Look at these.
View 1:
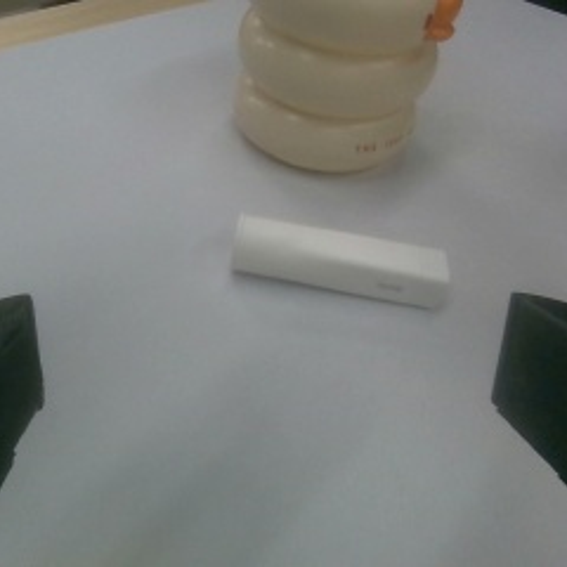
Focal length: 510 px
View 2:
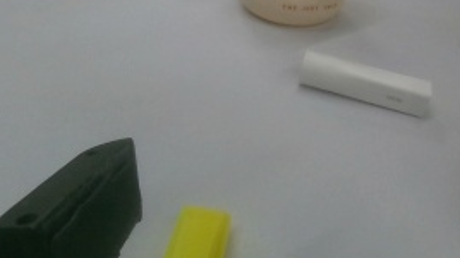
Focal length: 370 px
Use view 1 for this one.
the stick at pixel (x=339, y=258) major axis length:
8.8 cm
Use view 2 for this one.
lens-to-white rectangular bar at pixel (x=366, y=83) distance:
25.2 cm
